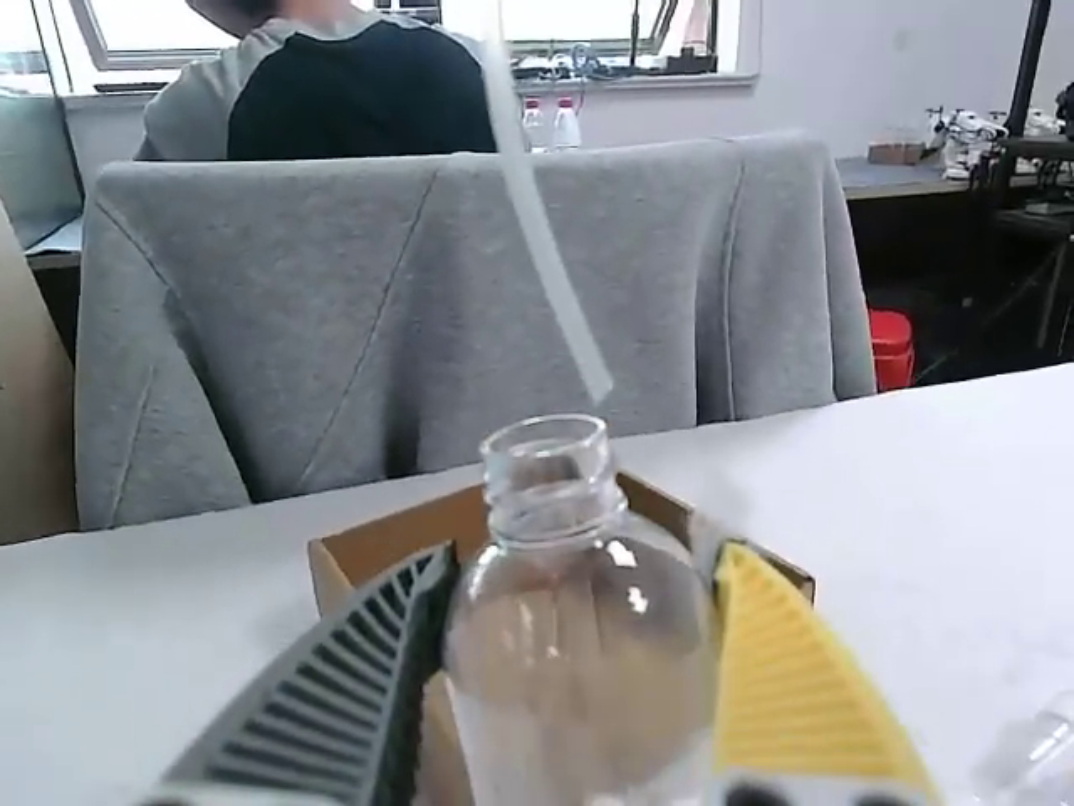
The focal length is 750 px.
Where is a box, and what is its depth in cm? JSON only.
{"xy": [366, 558], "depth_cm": 36.2}
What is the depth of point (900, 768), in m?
0.08
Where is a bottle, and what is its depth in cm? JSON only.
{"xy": [579, 647], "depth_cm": 10.6}
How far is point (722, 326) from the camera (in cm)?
53.6
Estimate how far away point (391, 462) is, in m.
0.52
